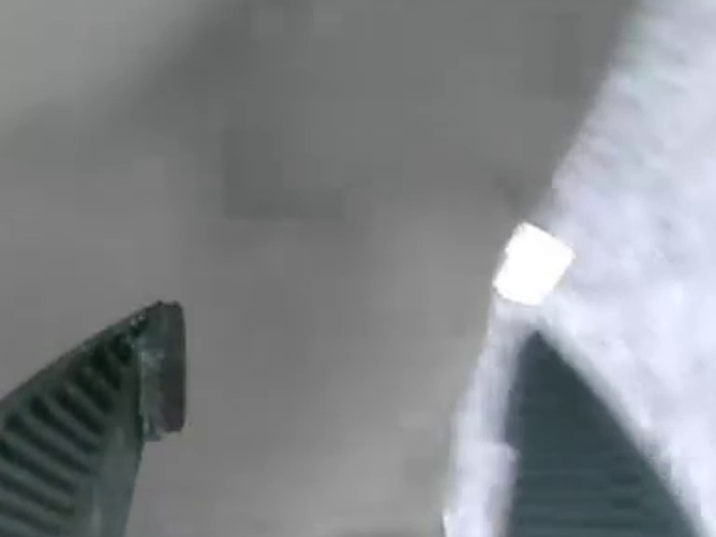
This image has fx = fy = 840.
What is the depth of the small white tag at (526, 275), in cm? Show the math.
Actual size ≈ 1.6 cm
Edge pixels: (512, 302), (549, 235)
Size in the image = sqrt((549 - 512)^2 + (302 - 235)^2) = 77 px
Distance = focal length * actual size / size in the image = 840 * 1.6 / 77 = 17.5 cm
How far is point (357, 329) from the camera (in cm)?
17.9
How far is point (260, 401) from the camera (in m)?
0.18
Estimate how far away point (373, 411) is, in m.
0.19
